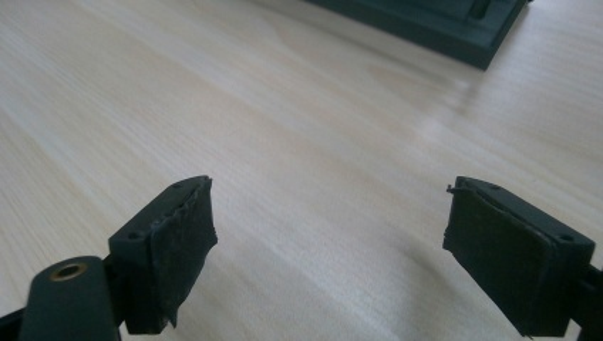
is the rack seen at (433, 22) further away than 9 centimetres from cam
yes

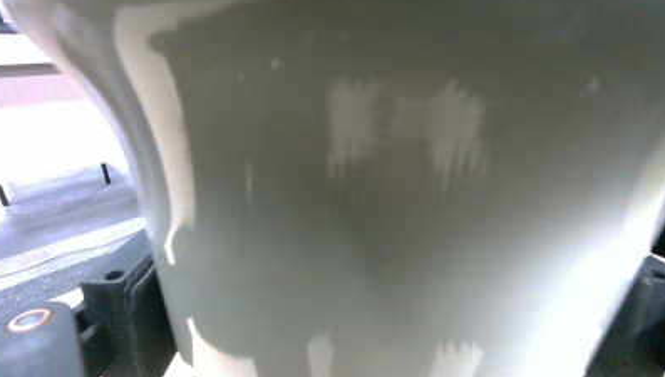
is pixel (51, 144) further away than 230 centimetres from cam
no

